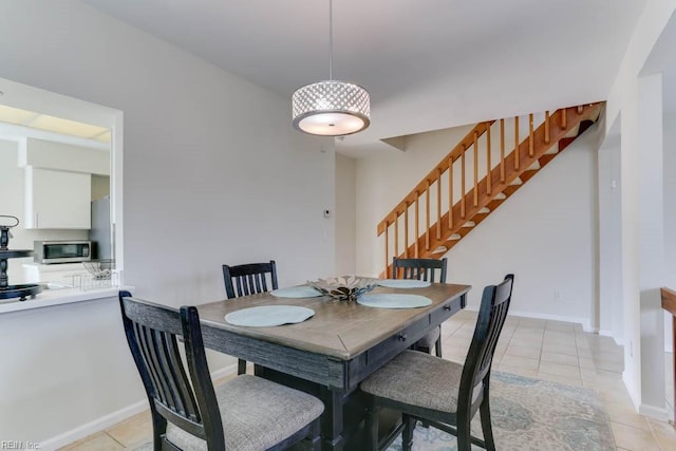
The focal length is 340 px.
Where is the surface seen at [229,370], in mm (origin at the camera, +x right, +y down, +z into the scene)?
(-894, 1196, 2850)

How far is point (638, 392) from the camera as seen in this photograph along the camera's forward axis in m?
2.27

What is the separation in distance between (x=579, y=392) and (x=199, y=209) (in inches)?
122

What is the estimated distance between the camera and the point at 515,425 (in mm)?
2068

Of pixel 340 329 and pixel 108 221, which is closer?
pixel 340 329

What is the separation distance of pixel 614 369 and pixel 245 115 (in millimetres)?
3813

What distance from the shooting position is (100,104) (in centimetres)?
207

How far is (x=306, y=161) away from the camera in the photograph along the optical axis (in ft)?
12.0

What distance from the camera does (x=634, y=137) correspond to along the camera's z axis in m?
2.32

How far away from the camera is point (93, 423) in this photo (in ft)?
6.63

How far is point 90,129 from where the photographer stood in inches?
144

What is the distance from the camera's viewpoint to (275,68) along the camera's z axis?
277 centimetres

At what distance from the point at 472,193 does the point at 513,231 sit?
89 centimetres

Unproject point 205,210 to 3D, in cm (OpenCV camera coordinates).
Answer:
(-102, -11, 265)

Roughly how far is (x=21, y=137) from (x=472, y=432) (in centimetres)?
502

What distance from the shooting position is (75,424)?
1953mm

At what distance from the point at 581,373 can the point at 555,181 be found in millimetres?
2489

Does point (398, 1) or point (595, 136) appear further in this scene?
point (595, 136)

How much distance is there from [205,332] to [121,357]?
3.52ft

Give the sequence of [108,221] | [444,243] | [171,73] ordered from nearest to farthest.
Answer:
[171,73]
[108,221]
[444,243]

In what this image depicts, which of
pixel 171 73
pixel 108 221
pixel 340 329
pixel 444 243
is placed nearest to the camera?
pixel 340 329

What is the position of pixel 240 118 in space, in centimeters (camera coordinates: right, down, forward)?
(-83, -91, 294)

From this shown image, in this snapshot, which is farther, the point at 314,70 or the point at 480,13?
the point at 314,70
